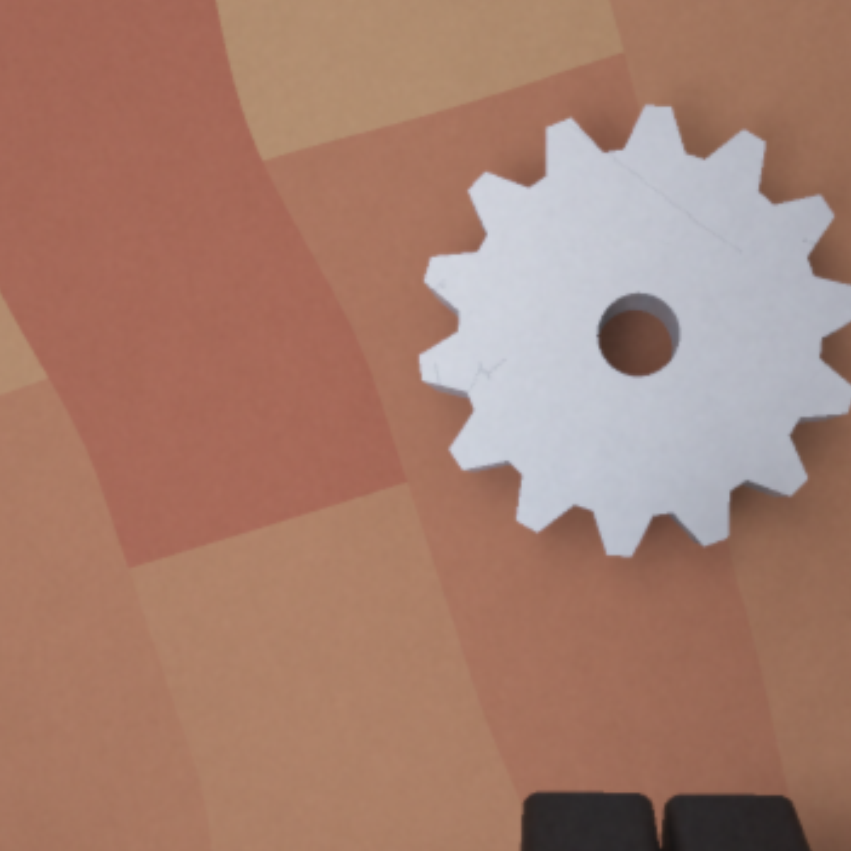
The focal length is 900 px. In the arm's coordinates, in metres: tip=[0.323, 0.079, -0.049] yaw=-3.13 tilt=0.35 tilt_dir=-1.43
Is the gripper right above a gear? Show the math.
Gear: at (670, 270)
Where the gripper would land: (630, 727)
Gap right in the picture ≈ 0.003 m
Gap up in the picture ≈ 0.057 m
Picture right, in the arm's axes = (cos(yaw), sin(yaw)) = (cos(-3.13), sin(-3.13)) = (-1.000, -0.012)
Picture up, in the arm's axes = (-sin(yaw), cos(yaw)) = (0.012, -1.000)
Move = gap right × picture right + gap up × picture up = 0.003 × (-1.000, -0.012) + 0.057 × (0.012, -1.000) = (-0.002, -0.057) m
Target = tip + move = (0.323, 0.079) + (-0.002, -0.057) = (0.321, 0.022) m
Length of the move = √((-0.002)² + (-0.057)²) = 0.057 m
Lined up (within 0.02 m)? 0.057 ≥ 0.02, so no
